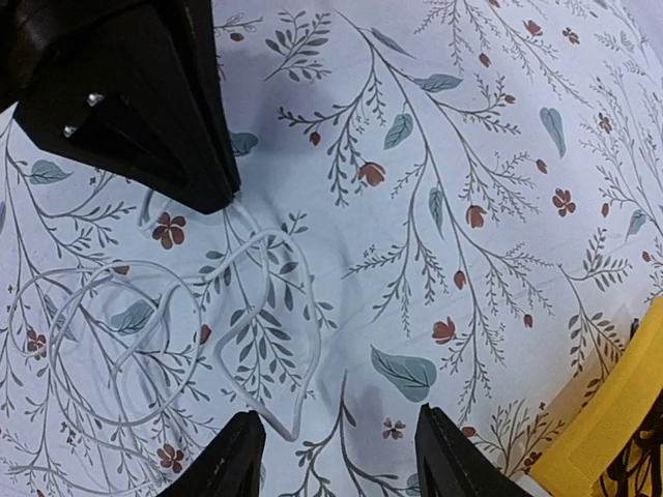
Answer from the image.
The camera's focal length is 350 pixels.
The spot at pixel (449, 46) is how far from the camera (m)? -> 0.172 metres.
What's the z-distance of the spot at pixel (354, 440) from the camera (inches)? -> 5.5 inches.
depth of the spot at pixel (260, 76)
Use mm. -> 158 millimetres.
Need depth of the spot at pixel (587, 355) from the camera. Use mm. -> 154 millimetres.
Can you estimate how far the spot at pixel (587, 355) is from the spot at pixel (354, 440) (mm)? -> 135 millimetres.
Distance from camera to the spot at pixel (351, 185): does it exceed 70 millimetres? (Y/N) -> Y.
